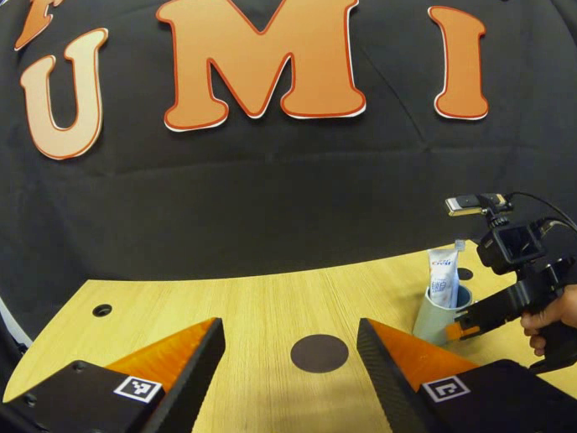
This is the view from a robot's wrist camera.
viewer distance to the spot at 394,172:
565 millimetres
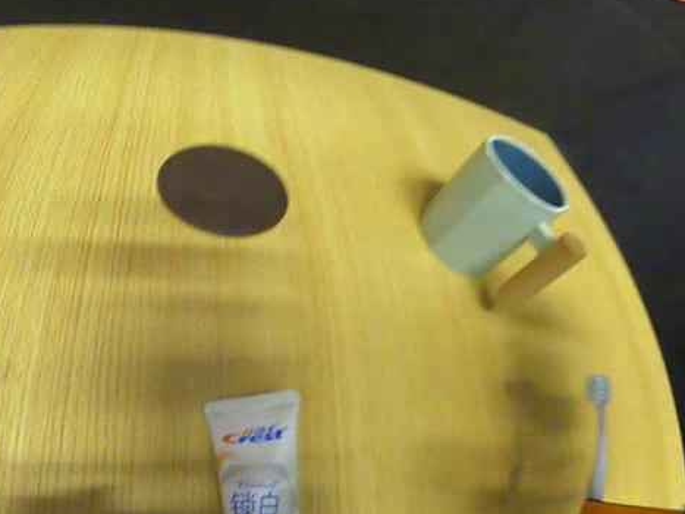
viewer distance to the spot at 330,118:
463 millimetres
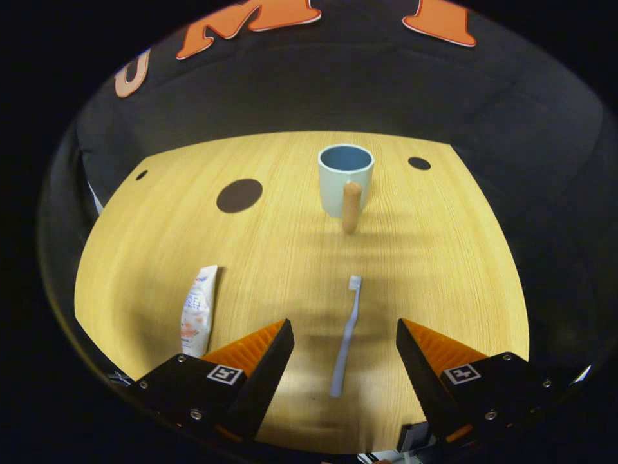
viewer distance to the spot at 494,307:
188 millimetres
